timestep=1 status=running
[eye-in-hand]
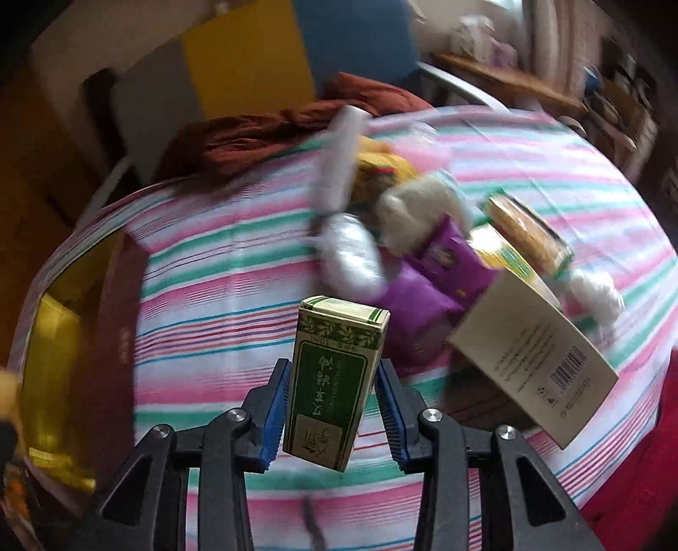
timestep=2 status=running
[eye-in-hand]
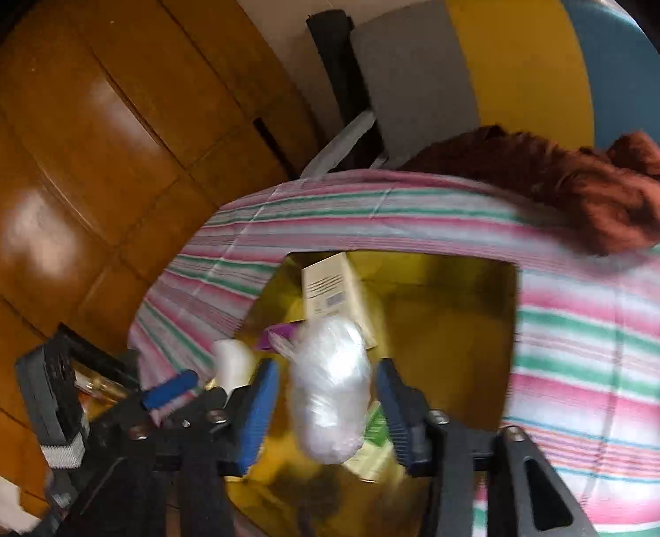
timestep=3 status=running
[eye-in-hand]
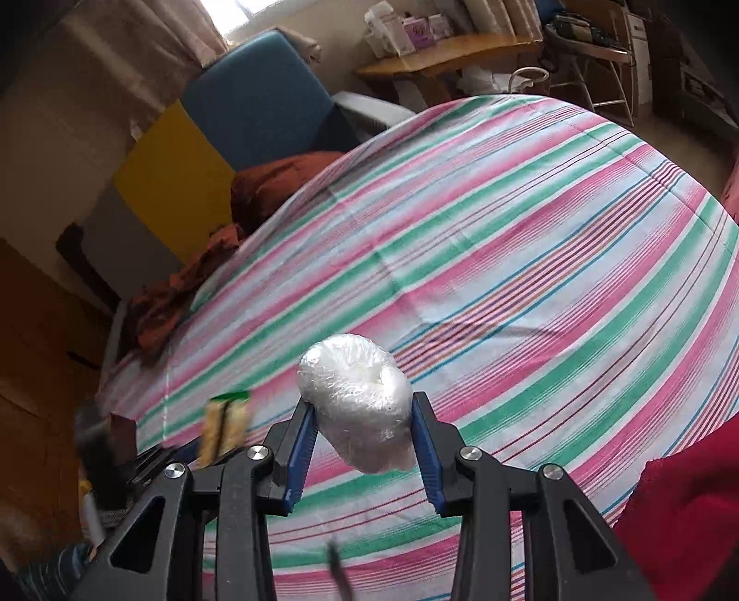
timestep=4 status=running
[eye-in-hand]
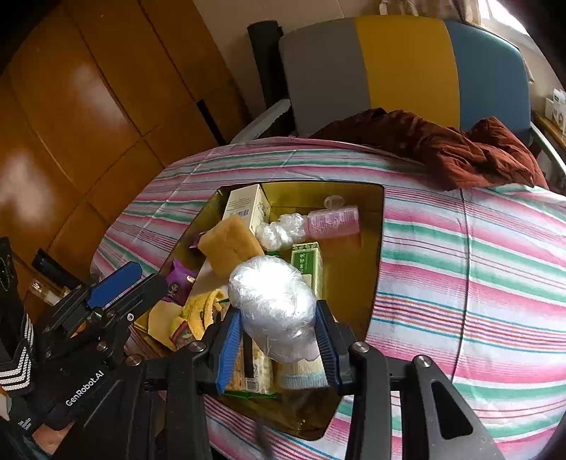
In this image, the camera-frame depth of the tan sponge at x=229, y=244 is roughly 23.4 cm.
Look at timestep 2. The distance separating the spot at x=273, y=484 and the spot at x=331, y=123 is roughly 149.6 cm.
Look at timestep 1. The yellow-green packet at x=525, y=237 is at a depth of 18.2 cm.
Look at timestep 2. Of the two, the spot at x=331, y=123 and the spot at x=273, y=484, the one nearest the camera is the spot at x=273, y=484.
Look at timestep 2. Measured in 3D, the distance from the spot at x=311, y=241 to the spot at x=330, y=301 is 20.3 cm.
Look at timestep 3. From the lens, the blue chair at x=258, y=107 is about 62.5 cm away.
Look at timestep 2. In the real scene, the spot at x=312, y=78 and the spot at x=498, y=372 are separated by 142.9 cm, point to point.
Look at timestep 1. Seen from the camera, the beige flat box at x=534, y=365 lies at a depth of 9.9 cm.
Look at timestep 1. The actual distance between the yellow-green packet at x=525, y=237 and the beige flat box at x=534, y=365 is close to 13.9 cm.
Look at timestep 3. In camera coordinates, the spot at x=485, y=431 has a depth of 15.8 cm.
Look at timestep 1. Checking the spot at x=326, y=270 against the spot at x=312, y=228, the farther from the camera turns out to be the spot at x=312, y=228.
